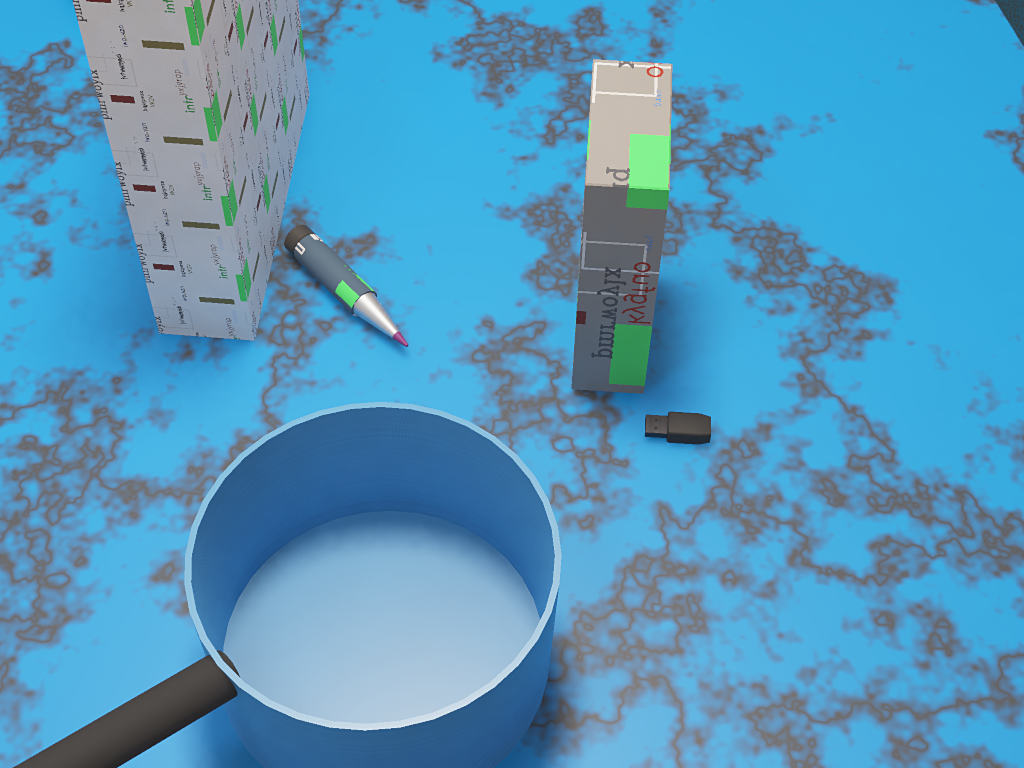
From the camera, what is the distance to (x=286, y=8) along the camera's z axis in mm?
966

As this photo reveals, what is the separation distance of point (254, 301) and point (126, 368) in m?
0.080

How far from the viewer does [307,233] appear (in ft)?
3.190

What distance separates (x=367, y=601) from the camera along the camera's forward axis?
847mm

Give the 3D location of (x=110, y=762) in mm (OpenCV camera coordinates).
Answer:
(-166, 157, 695)

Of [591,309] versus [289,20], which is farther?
[289,20]

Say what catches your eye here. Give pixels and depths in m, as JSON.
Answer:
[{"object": "marker", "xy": [340, 280], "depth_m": 0.952}, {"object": "plug", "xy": [679, 427], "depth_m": 0.904}]

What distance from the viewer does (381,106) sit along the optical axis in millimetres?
1058

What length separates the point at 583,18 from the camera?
1108mm

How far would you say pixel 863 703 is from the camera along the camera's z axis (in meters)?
0.822

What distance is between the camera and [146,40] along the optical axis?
2.520ft

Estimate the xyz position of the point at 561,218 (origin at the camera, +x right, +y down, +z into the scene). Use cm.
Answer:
(3.0, -9.9, 100.5)

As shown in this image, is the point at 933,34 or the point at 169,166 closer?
the point at 169,166

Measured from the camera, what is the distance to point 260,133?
920mm

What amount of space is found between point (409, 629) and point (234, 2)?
1.061ft

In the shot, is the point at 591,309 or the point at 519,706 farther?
the point at 591,309

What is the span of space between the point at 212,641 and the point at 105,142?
0.379 metres

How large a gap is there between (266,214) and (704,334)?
0.258 metres
